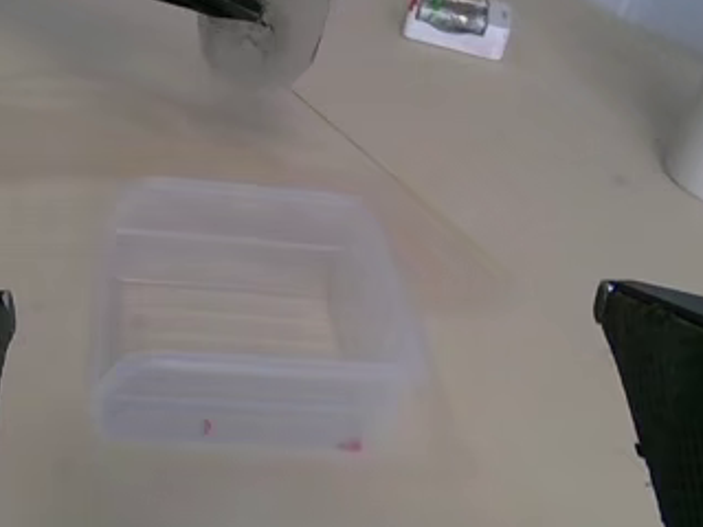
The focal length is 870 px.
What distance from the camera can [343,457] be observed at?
0.975 feet

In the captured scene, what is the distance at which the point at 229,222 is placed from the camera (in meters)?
0.36

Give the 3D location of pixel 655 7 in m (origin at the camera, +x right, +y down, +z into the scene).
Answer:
(0.254, -0.217, 0.759)

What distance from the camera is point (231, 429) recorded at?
285mm

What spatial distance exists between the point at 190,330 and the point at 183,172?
0.11m

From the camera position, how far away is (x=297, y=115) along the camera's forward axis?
48.9cm

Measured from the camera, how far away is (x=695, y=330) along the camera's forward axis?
0.288 ft

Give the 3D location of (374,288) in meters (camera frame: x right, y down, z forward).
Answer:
(0.008, 0.010, 0.356)

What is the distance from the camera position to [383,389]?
0.957 ft

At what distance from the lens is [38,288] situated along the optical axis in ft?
1.06

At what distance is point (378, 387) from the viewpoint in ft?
0.96

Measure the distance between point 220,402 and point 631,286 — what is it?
7.65 inches

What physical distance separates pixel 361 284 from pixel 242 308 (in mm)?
51

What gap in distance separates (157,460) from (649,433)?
0.21 metres

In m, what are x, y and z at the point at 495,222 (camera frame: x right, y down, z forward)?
(0.070, -0.021, 0.443)

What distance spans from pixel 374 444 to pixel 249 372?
58 mm

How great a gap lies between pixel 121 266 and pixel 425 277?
133mm

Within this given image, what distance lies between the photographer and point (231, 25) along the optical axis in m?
0.36
